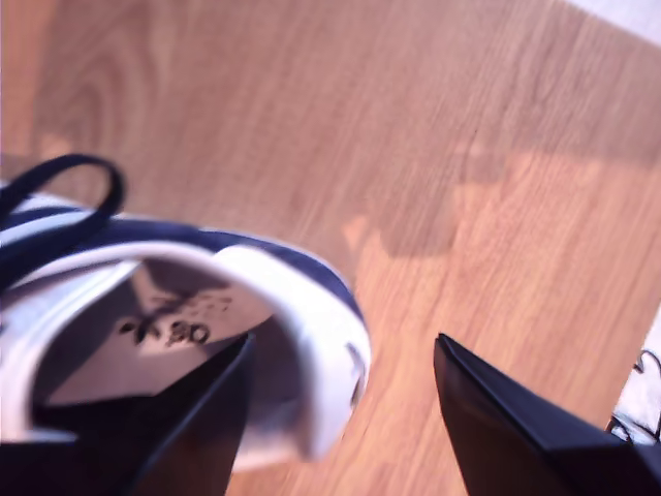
What's the z-distance of the spot at pixel x=491, y=362 from the camera?

Roughly 22.8 cm.

What's the z-distance of the spot at pixel x=605, y=246 from the camera?

Roughly 22.9 cm.

What's the z-distance of the spot at pixel x=2, y=110 from the camera?

Roughly 22.5 cm.

What's the z-distance of the spot at pixel x=607, y=207 from the camera?

Roughly 22.9 cm.

What's the z-distance of the spot at pixel x=107, y=82 from the camera?

Roughly 22.6 cm.

What's the z-distance of the spot at pixel x=152, y=368 from the camera?

Roughly 20.7 cm.

Estimate the distance from the camera to the spot at pixel x=339, y=31.

Roughly 22.8 cm.

